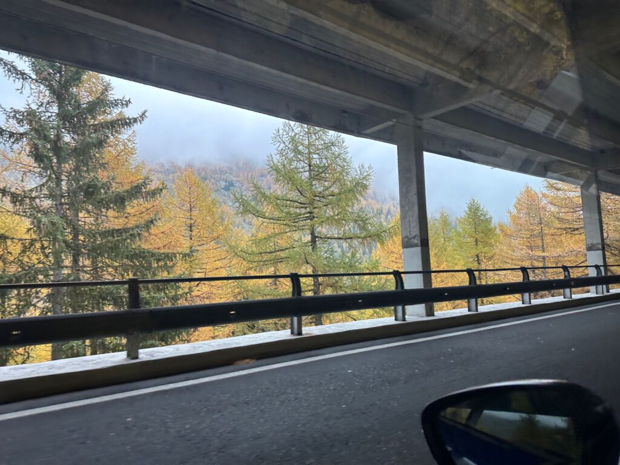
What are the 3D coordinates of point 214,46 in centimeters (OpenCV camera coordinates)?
(-179, -347, 816)

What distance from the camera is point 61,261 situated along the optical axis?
19.6 metres

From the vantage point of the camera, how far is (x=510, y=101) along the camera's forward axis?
12586 mm

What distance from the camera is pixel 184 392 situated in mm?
4383

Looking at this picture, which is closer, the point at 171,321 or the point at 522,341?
the point at 171,321

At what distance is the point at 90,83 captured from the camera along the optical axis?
24.2 metres

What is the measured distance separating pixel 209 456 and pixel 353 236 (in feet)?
79.9

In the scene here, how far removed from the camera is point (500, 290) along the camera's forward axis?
35.1ft

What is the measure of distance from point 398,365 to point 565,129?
14991 millimetres

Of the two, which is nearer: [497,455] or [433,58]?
[497,455]

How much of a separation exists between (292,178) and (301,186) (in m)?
0.72

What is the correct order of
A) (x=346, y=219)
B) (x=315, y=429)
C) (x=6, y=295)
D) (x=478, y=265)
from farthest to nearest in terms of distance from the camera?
(x=478, y=265)
(x=346, y=219)
(x=6, y=295)
(x=315, y=429)

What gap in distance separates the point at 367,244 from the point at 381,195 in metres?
8.99

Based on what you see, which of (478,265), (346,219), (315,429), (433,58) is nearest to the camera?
(315,429)

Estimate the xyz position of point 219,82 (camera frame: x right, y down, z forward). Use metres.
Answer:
(-2.10, -3.48, 10.19)

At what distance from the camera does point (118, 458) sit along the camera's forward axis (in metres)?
2.79

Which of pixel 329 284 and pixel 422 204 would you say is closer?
pixel 422 204

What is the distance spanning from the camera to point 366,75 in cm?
1110

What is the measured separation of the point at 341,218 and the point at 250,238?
5840 mm

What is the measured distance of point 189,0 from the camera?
7.60 meters

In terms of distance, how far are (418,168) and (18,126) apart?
62.4 feet

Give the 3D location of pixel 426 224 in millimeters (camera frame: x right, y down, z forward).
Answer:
(3423, -240, 12875)

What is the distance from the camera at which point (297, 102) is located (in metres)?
11.9
